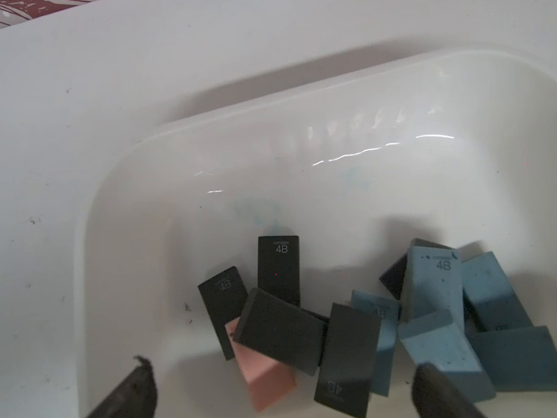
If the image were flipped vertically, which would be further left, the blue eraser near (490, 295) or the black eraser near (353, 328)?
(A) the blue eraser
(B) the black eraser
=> B
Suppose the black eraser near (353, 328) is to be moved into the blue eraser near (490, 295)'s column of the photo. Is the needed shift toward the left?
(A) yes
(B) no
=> B
